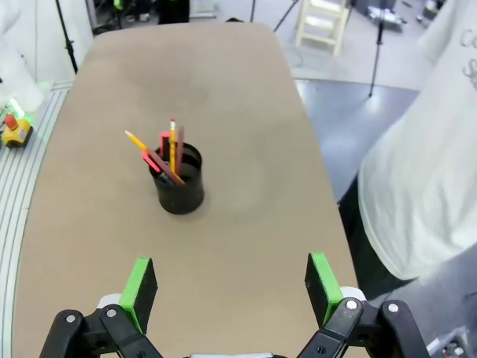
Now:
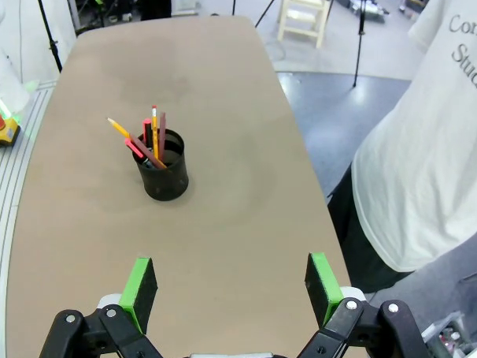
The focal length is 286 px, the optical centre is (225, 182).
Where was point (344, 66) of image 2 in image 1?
[360, 75]
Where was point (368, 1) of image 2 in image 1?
[387, 10]
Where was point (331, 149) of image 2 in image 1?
[346, 159]
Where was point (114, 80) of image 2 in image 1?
[131, 85]
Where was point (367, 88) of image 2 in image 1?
[382, 98]
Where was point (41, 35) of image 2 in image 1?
[57, 34]
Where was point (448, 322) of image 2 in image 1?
[452, 337]
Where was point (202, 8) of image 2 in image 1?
[220, 11]
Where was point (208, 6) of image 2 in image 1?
[226, 9]
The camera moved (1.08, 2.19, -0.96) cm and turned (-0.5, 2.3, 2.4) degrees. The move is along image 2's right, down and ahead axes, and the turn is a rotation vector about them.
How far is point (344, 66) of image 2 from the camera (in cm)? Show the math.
In image 1: (360, 75)
Lens distortion: too large to triangulate
Estimated depth ~ 234.6 cm
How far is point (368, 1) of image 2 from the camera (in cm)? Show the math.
In image 1: (387, 10)
Lens distortion: too large to triangulate
Estimated depth ~ 317.4 cm
